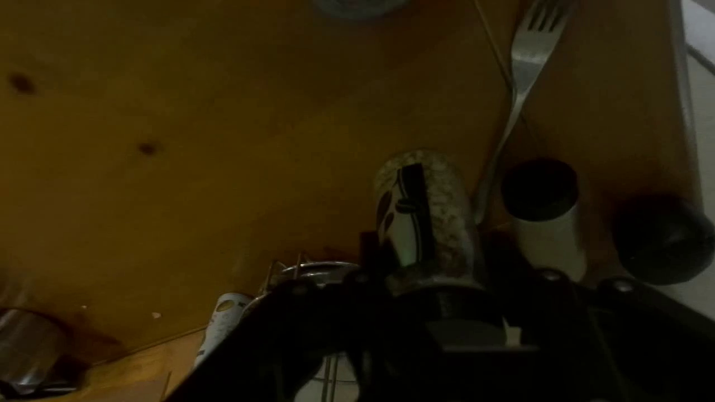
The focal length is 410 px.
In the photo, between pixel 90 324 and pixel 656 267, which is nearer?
pixel 656 267

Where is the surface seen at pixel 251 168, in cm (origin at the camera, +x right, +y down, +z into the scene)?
(-7.8, -2.5, 29.2)

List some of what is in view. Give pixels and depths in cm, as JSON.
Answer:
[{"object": "fork", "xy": [528, 67], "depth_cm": 22.5}, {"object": "dark-and-white label", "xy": [399, 214], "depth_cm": 16.7}]

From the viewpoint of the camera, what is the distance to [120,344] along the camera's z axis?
0.505 metres

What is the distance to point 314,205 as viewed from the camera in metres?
0.316

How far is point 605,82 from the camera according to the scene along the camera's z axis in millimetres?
234

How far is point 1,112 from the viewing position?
0.882 feet

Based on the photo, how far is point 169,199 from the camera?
31.9 cm

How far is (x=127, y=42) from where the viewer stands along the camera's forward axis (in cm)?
23.0

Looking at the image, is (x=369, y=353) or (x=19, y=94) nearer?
(x=369, y=353)

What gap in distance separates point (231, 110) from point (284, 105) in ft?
0.113

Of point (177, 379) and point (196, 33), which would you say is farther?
point (177, 379)

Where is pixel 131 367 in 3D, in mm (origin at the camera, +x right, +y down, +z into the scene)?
(-277, 199, 497)

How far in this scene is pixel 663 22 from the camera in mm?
209

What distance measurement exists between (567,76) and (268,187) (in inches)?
8.18

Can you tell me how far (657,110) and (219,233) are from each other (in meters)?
0.323

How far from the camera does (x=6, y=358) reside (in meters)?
0.440
